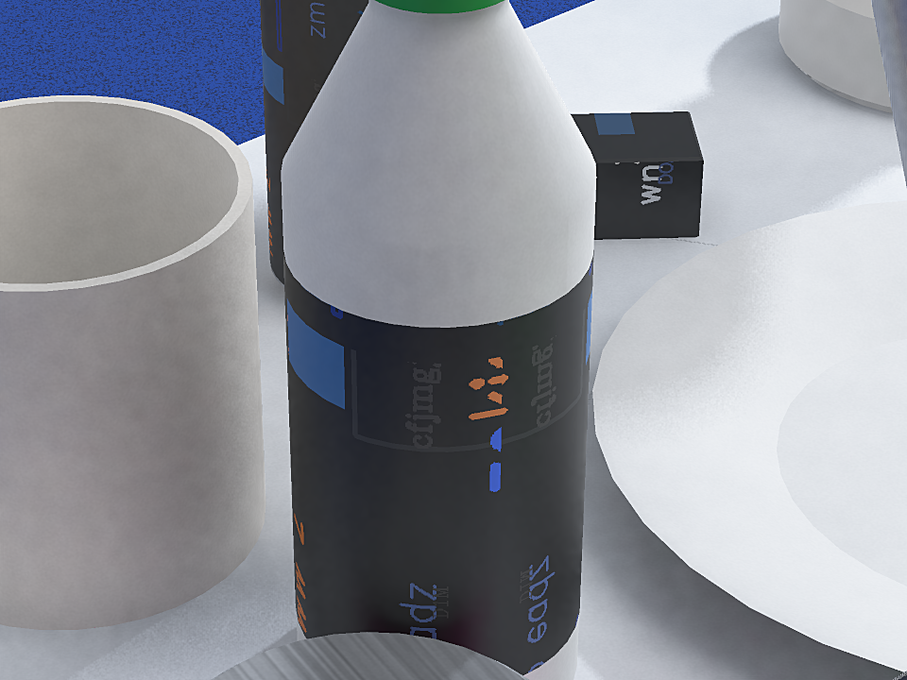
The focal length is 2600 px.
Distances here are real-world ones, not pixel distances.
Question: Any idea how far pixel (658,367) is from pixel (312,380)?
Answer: 0.152 m

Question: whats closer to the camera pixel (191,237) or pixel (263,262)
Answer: Pixel (191,237)

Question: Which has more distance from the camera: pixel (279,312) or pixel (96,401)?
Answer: Pixel (279,312)

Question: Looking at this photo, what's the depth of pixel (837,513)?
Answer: 0.603 m

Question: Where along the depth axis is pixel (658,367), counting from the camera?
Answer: 0.635 m

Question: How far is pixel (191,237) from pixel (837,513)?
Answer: 0.163 m

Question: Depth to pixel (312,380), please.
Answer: 0.505 m

